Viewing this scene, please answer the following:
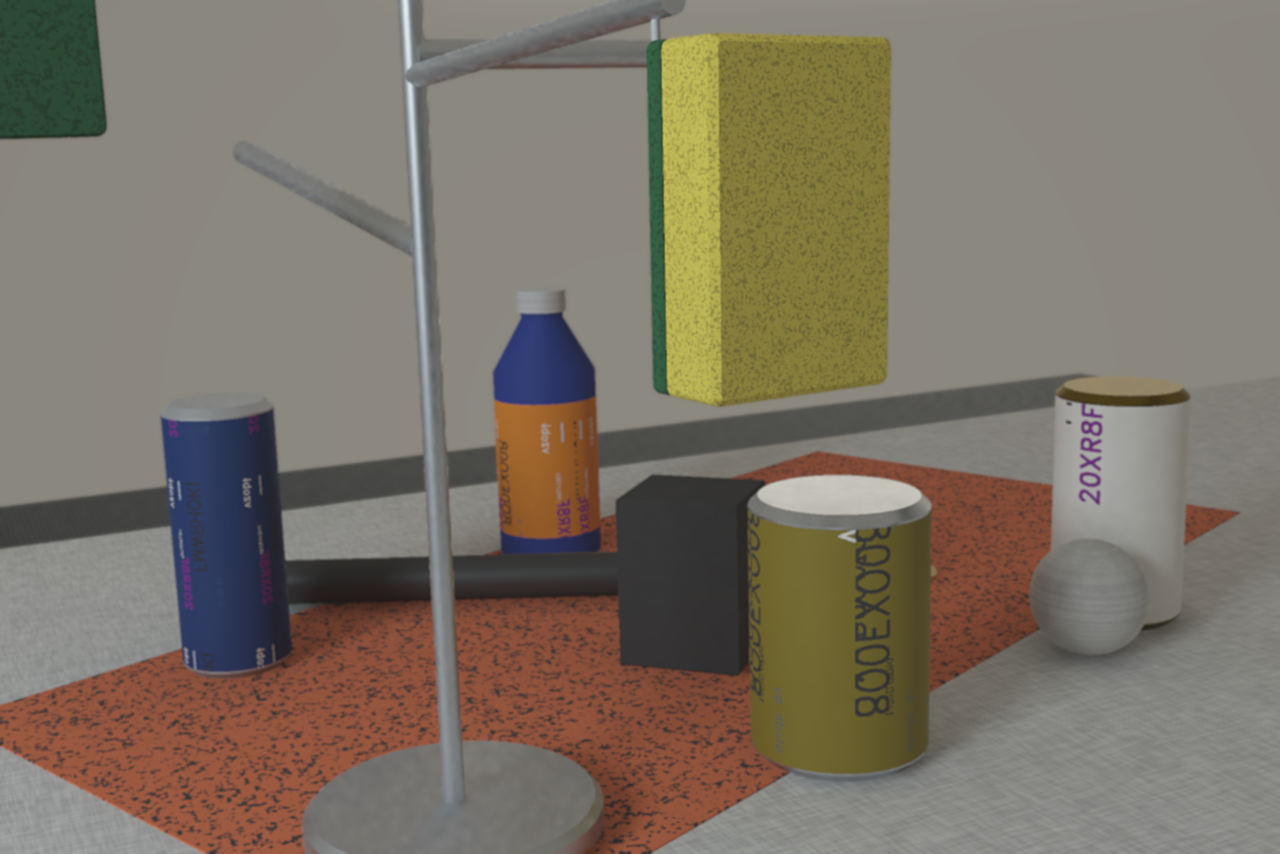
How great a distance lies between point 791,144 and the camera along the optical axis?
15.03 inches

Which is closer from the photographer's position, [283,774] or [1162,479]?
[283,774]

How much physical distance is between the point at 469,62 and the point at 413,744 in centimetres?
31.0

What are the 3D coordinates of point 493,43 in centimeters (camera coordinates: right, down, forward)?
(-4.4, -11.6, 45.0)

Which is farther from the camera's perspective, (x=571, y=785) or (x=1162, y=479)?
(x=1162, y=479)

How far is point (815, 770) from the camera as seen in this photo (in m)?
0.59

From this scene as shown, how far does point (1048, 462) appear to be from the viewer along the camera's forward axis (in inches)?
44.82

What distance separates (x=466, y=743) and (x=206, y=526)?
187mm

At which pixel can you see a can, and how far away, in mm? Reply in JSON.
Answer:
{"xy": [1125, 476], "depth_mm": 738}

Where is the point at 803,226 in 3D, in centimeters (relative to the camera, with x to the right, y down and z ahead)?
(4.3, -5.2, 38.8)

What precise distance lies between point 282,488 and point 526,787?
4.60m

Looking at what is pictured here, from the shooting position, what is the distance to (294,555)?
94.0 centimetres

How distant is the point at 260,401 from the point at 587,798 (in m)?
0.28

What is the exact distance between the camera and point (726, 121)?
0.37 m

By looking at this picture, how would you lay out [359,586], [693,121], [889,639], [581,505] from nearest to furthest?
1. [693,121]
2. [889,639]
3. [359,586]
4. [581,505]

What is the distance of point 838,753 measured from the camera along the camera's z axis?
23.09 inches

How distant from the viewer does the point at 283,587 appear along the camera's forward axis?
73.6cm

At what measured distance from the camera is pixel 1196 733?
0.63m

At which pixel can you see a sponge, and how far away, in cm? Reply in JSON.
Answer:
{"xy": [768, 214], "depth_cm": 38.1}
